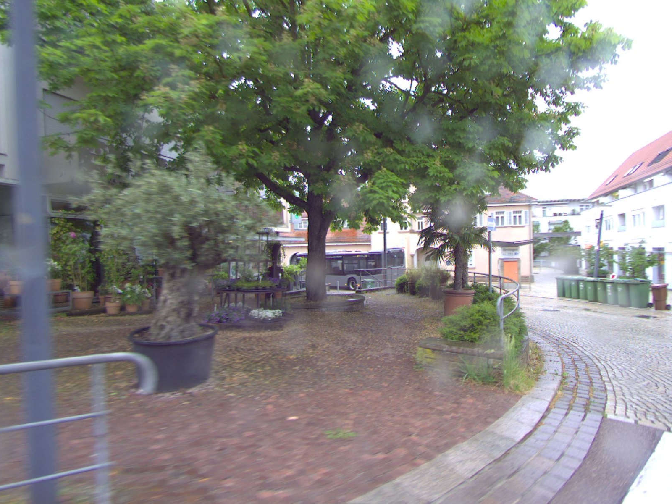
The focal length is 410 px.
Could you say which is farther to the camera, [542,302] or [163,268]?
[542,302]

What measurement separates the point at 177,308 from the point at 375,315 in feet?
16.5

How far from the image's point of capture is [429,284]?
1386 cm

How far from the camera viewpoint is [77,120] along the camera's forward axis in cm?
693

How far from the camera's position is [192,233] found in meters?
4.75

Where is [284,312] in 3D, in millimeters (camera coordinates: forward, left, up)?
(7821, 958, -1087)

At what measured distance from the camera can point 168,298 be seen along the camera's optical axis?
15.2 feet

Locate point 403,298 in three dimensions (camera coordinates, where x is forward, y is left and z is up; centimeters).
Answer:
(1312, -217, -144)

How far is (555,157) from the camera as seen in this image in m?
8.22

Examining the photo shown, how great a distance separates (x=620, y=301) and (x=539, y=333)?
32.7ft

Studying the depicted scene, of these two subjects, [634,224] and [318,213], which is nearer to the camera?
[318,213]

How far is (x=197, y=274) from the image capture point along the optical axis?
4807mm

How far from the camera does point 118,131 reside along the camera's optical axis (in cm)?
976

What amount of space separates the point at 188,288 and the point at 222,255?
642 mm

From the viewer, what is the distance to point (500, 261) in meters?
28.4

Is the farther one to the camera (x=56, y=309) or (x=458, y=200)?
(x=56, y=309)

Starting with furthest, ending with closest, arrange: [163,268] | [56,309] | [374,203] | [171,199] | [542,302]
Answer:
[542,302] → [56,309] → [374,203] → [163,268] → [171,199]

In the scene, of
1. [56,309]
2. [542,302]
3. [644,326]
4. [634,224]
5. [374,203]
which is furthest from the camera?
[634,224]

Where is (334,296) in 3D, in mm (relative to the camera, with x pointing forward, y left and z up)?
(10147, 24, -1054)

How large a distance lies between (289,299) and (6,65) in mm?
8068

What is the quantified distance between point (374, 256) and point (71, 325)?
24288mm

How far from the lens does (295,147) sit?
7.53 m

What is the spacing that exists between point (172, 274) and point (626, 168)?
53118mm
